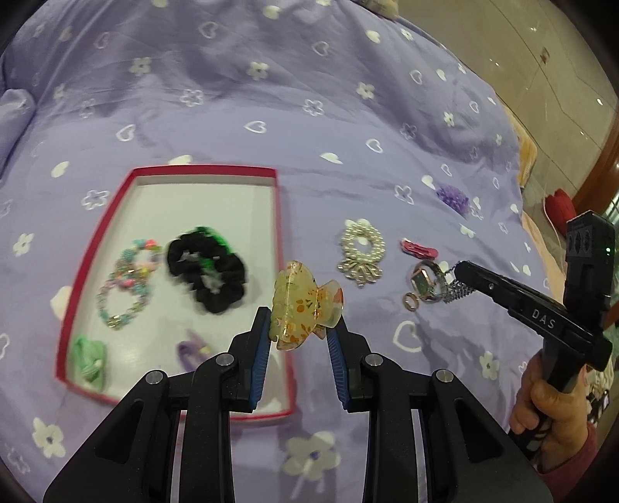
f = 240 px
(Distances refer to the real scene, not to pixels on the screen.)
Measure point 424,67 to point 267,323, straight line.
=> I get 682 mm.
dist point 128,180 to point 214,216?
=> Roughly 145 mm.
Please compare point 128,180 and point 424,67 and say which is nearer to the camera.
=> Looks like point 128,180.
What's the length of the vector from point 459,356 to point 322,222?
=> Estimated: 240 mm.
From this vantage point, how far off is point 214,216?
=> 273 mm, roughly.
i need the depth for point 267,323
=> 106 mm from the camera.
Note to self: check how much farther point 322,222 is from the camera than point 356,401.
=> Around 236 mm deeper.
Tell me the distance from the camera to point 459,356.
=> Roughly 215 mm from the viewpoint.
